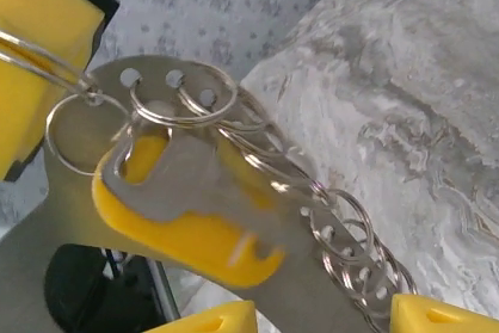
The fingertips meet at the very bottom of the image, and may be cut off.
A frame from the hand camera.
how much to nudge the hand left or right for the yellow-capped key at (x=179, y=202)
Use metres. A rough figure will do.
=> Maybe 0.03 m left.
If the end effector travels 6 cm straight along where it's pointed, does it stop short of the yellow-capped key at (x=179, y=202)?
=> no
